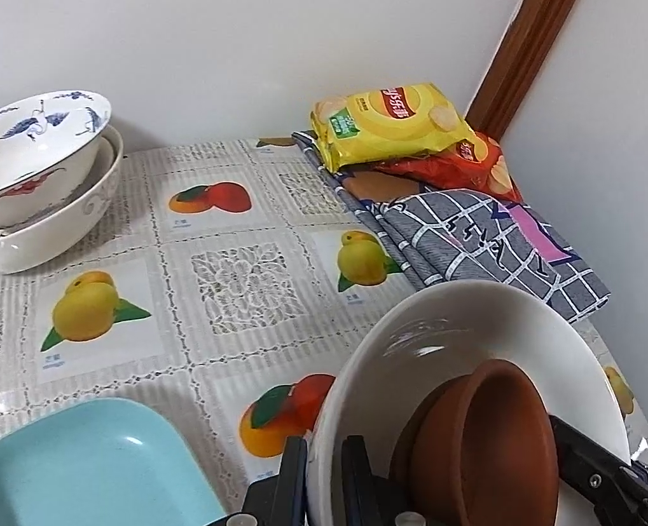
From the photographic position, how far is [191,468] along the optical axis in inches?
6.96

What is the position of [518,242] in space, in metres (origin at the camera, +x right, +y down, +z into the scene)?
(0.224, -0.032, 0.417)

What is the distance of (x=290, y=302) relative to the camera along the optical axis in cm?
31.5

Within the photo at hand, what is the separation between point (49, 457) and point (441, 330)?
0.727 feet

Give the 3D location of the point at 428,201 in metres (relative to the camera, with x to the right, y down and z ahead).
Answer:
(0.107, -0.067, 0.395)

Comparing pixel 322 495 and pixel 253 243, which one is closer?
pixel 322 495

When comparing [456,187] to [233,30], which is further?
[456,187]

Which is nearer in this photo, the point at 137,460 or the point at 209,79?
the point at 137,460

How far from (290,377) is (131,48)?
37.5 centimetres

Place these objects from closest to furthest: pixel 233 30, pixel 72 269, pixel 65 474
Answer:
pixel 65 474 → pixel 72 269 → pixel 233 30

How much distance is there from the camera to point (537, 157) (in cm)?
58.9

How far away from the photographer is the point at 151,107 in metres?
0.402

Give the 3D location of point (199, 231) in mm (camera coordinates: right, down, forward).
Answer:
(-112, -32, 343)

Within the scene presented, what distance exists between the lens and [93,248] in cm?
30.1

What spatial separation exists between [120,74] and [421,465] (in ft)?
1.473

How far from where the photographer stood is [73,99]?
307 mm

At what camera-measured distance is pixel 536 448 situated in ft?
0.360

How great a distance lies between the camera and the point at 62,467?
0.168m

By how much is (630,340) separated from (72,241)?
711 millimetres

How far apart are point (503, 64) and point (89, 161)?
624 millimetres

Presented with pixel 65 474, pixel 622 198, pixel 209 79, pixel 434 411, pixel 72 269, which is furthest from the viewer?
pixel 622 198

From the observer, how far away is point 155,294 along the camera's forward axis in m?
0.283

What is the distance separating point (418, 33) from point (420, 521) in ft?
1.935
